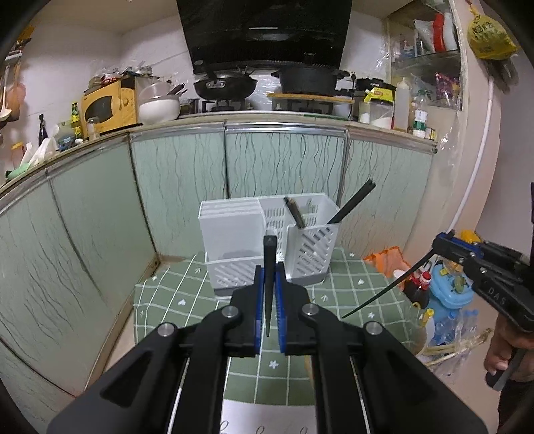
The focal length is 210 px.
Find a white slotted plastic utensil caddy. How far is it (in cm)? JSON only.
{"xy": [234, 226], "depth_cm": 33.2}
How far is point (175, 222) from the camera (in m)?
0.908
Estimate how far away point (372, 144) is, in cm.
65.6
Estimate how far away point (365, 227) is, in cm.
84.1
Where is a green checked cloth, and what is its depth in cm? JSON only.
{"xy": [179, 295], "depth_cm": 38.5}
